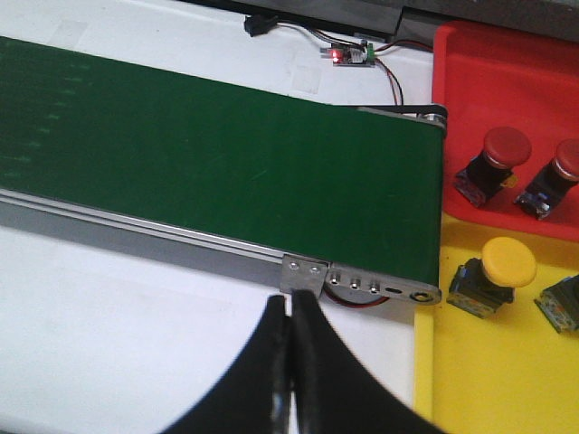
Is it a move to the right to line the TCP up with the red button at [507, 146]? Yes
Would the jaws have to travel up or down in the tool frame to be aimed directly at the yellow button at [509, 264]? down
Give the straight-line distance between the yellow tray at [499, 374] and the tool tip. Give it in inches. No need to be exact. 12
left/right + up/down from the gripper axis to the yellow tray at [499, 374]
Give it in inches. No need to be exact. right by 6, then down by 7
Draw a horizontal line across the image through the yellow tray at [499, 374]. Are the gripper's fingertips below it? No
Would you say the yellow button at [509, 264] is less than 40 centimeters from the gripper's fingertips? Yes
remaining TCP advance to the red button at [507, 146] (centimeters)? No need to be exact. 26
